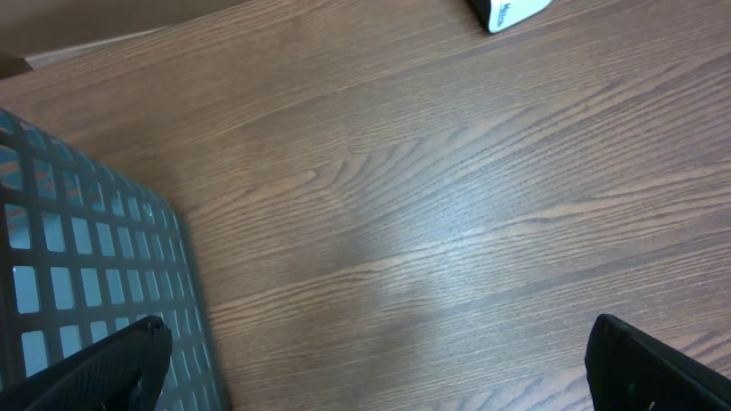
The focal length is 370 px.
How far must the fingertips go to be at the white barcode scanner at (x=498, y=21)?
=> 17.4 in away.
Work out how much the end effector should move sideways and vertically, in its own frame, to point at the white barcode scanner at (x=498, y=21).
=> You'd move 6.0 in to the right and 3.0 in up.
